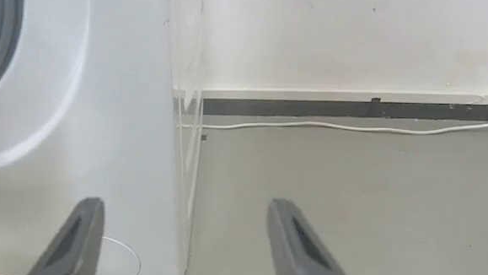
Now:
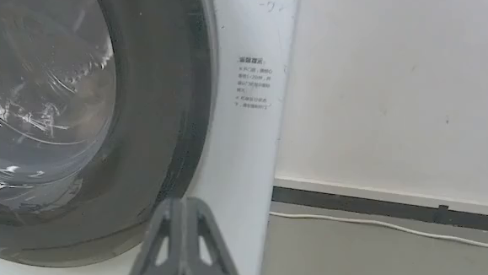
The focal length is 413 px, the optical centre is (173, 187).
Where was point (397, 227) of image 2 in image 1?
[332, 125]
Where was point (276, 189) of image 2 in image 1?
[213, 101]
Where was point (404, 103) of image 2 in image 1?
out of view
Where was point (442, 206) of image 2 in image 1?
[375, 99]
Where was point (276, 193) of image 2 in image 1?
[214, 106]
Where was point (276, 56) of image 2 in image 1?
out of view
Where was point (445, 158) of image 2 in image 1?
[374, 48]
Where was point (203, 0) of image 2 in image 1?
out of view
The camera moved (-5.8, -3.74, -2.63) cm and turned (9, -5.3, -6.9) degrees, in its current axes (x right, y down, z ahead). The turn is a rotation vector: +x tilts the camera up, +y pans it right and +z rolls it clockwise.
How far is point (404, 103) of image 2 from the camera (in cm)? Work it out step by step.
Same point in image 1: out of view, so can't triangulate
Depth ≈ 84.6 cm
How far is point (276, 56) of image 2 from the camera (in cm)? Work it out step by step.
Same point in image 1: out of view, so can't triangulate
Depth ≈ 34.9 cm
